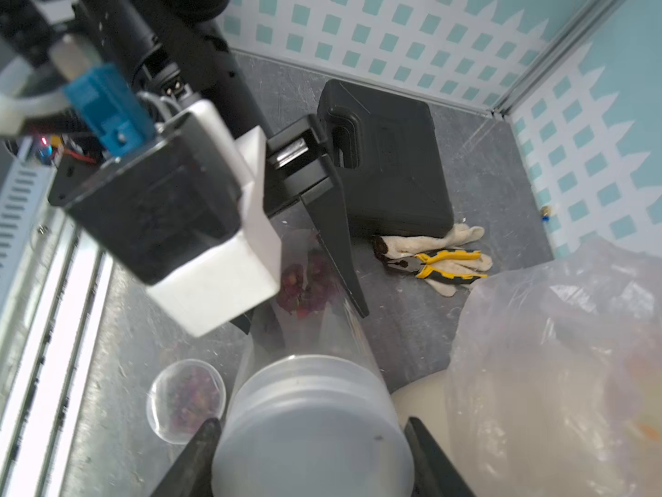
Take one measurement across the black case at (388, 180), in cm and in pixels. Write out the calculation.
Actual size ~ 23.2 cm
Opposite edges: (368, 87), (400, 234)
Size in the image = sqrt((400 - 368)**2 + (234 - 87)**2) = 150 px
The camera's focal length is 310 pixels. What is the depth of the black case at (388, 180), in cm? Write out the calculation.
Distance = focal length * actual size / size in the image = 310 * 23.2 / 150 = 47.9 cm
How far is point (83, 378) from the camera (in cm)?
31.4
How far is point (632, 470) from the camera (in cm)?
13.3
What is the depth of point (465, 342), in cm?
22.3
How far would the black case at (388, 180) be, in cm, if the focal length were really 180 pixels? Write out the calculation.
Distance = focal length * actual size / size in the image = 180 * 23.2 / 150 = 27.8 cm
